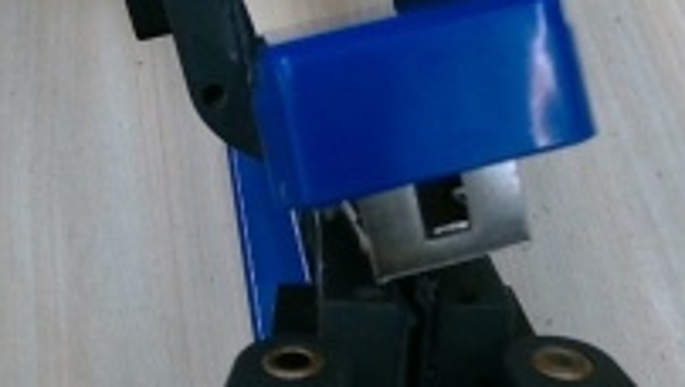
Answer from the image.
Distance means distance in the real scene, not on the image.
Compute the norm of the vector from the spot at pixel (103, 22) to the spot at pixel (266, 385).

roughly 16.3 centimeters

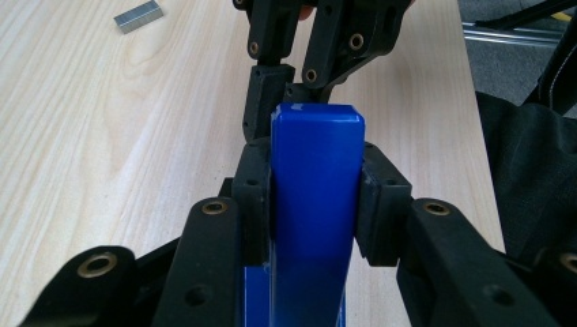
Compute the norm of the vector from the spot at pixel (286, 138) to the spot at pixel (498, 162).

roughly 21.8 centimeters

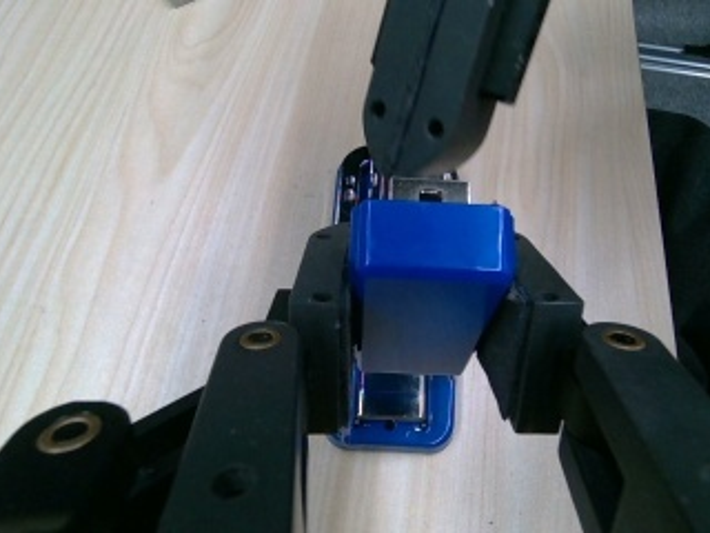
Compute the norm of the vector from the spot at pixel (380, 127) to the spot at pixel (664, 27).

roughly 137.7 centimeters

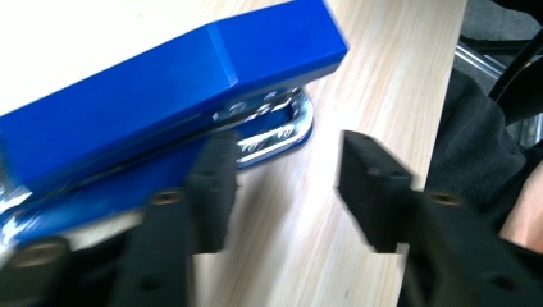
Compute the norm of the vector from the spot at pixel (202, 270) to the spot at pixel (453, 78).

roughly 22.5 centimeters

